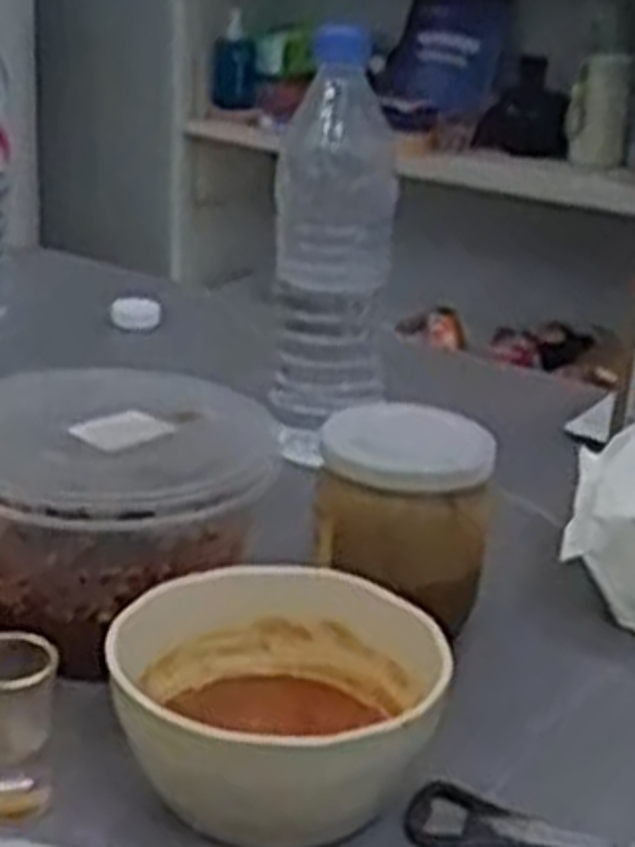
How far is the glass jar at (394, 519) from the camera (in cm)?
63.3
